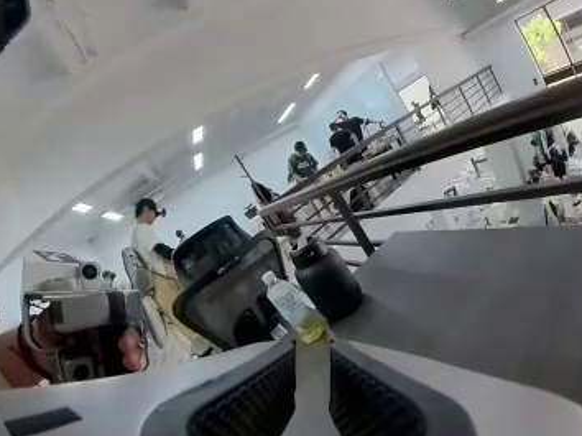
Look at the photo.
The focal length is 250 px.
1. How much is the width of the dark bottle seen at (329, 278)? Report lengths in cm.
12 cm wide.
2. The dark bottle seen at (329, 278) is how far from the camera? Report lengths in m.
Maybe 0.57 m.
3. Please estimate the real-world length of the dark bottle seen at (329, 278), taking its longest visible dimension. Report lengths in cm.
Around 21 cm, longest side.
